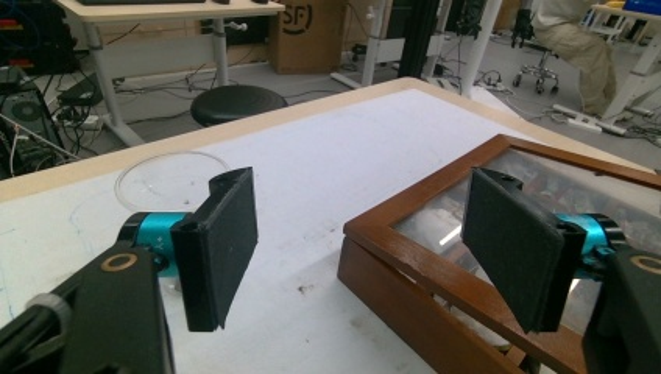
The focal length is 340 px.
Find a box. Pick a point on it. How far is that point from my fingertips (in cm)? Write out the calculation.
Where the fingertips would meet: at (360, 192), depth ≈ 11.2 cm
Box: at (306, 28), depth ≈ 248.8 cm
Forward = object depth - fingertip depth = 248.8 - 11.2 = 237.6 cm
Right of the fingertips ≈ -19.0 cm
Down from the fingertips ≈ -116.9 cm
Total distance = √(forward² + right² + down²) = √(237.6² + (-19.0)² + (-116.9)²) = 265.5 cm
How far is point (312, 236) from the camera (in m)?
0.323
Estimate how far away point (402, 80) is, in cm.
76.3
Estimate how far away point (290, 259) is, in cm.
29.7
